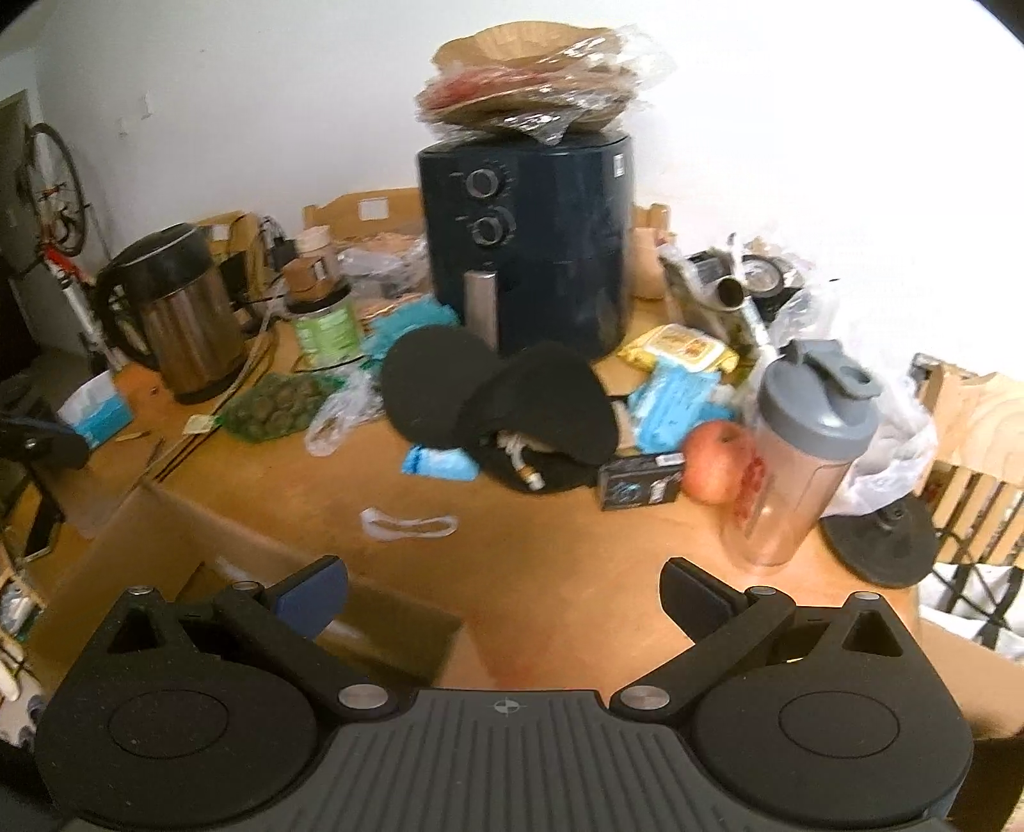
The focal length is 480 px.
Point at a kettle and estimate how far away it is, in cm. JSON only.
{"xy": [168, 284], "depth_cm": 50.4}
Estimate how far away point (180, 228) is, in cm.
50.7
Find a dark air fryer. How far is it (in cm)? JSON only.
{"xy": [542, 217], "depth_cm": 44.5}
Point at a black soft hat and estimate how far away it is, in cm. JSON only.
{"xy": [449, 394], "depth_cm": 44.2}
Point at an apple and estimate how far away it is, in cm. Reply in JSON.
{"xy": [716, 448], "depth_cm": 38.3}
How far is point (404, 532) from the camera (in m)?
0.416
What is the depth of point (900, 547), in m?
0.323
